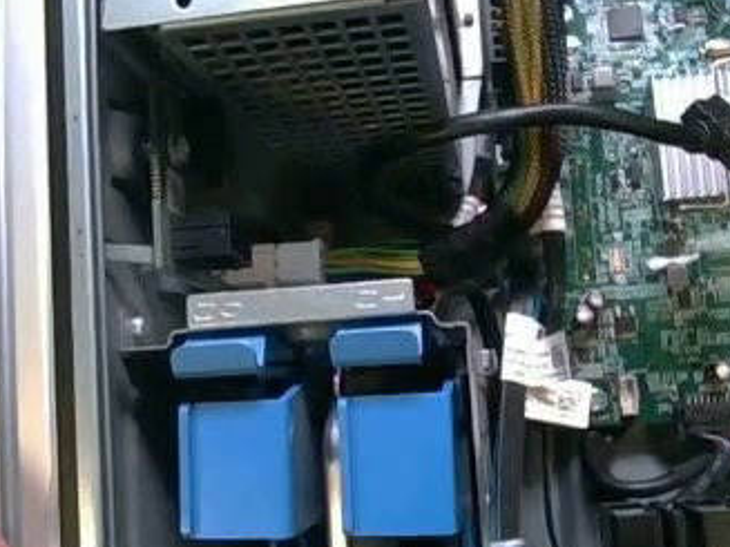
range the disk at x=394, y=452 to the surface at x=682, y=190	0.172 meters.
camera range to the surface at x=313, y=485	0.172 meters.
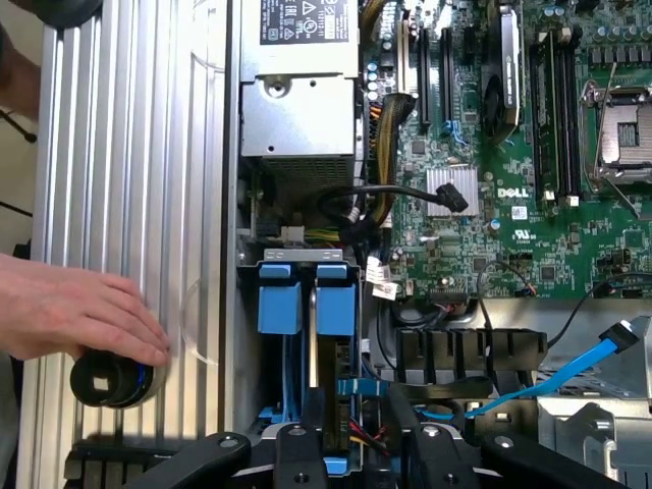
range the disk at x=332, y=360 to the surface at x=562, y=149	0.278 meters.
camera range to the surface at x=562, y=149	0.345 meters.
